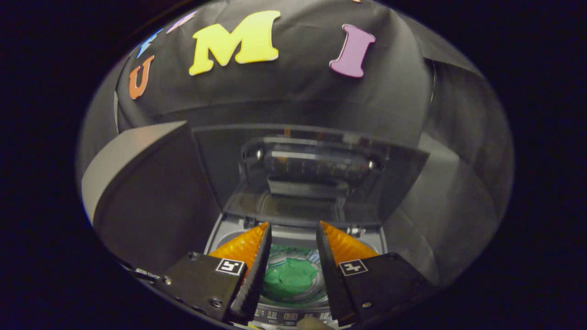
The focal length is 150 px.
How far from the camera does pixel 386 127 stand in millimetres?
472

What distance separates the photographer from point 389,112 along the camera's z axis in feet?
1.428

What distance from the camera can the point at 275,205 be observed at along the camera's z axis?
0.243 m

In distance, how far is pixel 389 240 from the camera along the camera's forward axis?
57.9cm

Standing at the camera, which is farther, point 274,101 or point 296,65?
point 274,101

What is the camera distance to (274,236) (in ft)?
0.857

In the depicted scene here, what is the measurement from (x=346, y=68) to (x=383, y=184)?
444 mm

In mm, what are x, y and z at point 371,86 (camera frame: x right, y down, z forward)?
(260, -328, 397)

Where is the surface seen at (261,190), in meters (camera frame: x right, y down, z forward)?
(-0.057, 0.043, 0.225)

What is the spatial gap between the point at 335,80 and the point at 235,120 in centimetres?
39.5

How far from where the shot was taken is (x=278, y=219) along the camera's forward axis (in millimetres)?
266

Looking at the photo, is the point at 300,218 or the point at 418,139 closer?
the point at 300,218

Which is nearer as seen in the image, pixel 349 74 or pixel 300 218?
pixel 300 218

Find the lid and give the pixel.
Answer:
[312,174]

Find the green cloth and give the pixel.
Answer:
(290, 277)

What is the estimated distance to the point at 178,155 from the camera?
201 millimetres

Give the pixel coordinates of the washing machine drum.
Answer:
[275, 256]

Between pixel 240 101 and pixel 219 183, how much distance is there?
1.253 feet

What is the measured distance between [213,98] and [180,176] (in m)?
0.389

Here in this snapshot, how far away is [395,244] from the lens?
0.531m
